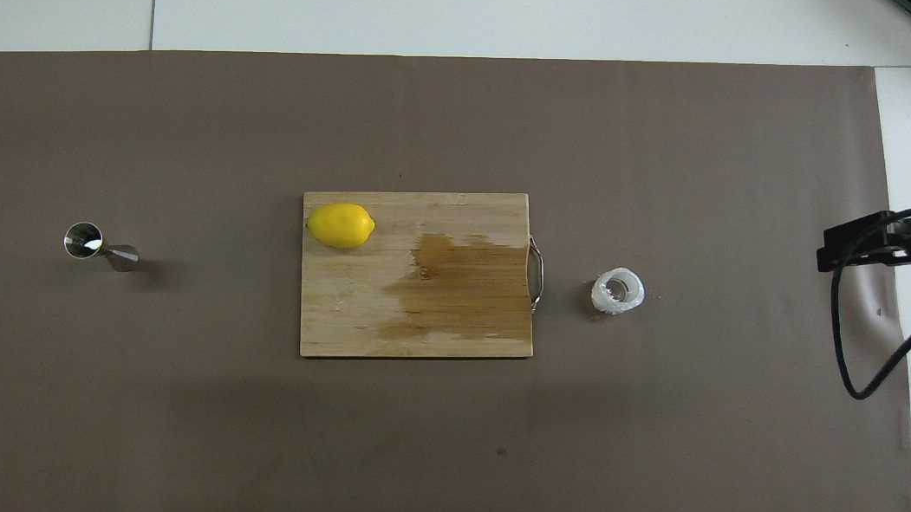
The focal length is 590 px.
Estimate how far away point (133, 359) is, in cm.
85.5
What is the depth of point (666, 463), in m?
0.851
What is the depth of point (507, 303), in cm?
85.9
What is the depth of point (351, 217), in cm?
81.9
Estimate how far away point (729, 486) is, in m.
0.850
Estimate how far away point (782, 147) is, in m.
0.924
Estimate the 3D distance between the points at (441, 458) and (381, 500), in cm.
10.3
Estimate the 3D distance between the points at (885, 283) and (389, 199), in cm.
75.3
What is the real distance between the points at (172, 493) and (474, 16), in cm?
85.0
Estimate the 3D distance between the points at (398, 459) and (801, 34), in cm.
91.5
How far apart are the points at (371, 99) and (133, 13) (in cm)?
40.1
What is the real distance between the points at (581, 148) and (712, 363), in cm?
37.5
